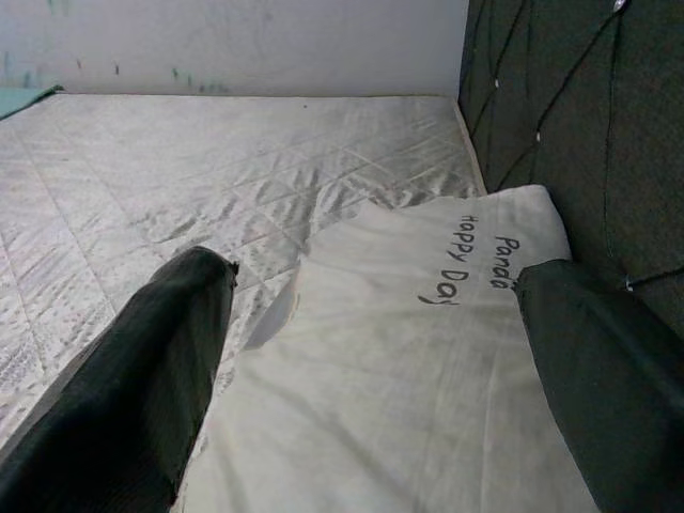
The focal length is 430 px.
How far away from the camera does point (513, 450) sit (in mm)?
260

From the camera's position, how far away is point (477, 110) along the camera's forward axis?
3.036 feet

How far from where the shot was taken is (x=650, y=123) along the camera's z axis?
32.9 cm

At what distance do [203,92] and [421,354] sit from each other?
124.4cm

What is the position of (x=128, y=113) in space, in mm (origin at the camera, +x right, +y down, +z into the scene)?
(-585, -384, 1203)

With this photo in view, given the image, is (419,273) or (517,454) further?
(419,273)

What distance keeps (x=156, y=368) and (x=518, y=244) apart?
410 millimetres

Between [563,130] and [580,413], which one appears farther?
[563,130]

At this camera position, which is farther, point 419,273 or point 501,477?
point 419,273

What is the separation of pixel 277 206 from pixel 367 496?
61.2 cm

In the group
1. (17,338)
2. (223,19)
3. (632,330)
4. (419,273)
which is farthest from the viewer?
(223,19)

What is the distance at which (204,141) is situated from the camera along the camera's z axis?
40.90 inches

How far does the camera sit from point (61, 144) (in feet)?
3.454

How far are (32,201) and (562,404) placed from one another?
1.000 m

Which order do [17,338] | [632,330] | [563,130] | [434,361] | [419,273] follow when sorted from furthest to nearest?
[17,338], [563,130], [419,273], [434,361], [632,330]

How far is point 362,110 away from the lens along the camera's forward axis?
114.6 centimetres

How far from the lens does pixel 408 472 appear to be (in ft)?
0.851

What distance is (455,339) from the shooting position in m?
0.328

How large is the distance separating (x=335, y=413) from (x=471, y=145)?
792 mm

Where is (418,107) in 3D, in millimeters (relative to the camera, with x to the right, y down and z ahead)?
(199, -378, 1136)

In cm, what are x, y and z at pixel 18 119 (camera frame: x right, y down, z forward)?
(-88.5, -36.8, 120.3)

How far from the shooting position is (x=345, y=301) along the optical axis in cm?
35.8

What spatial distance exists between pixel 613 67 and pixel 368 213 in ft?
0.911
